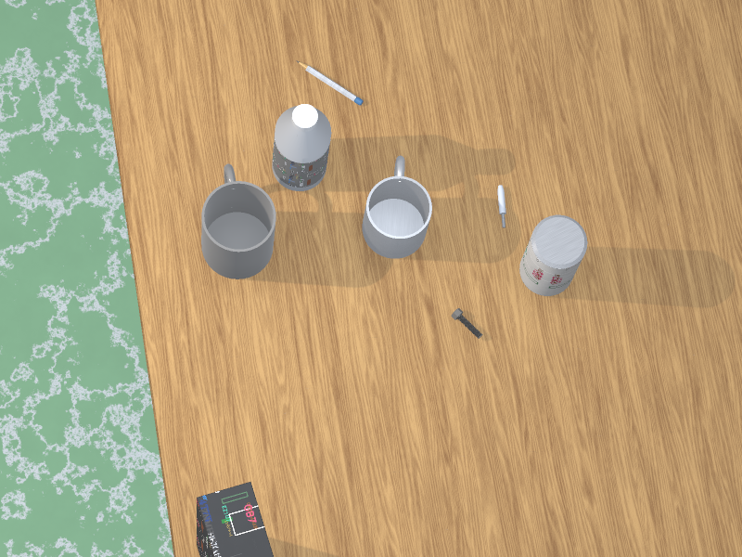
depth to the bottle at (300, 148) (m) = 2.9
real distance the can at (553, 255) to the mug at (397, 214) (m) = 0.2
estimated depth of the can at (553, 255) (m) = 2.9
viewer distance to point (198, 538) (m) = 2.9
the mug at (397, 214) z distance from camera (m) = 3.1
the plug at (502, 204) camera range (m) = 3.1
